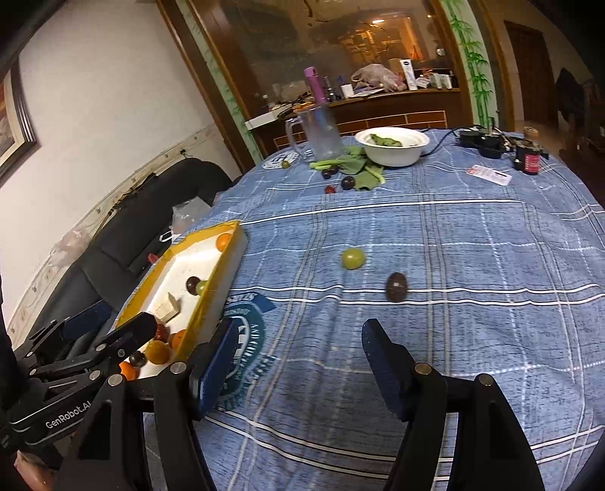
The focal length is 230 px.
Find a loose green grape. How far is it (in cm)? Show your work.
Location: (352, 258)
Edge pixels: (340, 261), (365, 256)
Apparent size = √((365 − 340)² + (261 − 256)²) = 25 px
Actual size ≈ 2.9 cm
Depth = focal length × actual size ÷ apparent size = 230 × 2.9 ÷ 25 = 26.7 cm
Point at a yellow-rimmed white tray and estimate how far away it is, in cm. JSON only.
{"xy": [227, 257], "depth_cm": 31.3}
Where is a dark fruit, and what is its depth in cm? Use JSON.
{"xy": [396, 286], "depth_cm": 20.0}
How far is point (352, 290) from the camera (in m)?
0.238
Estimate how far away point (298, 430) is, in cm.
14.5
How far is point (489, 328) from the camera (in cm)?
14.4
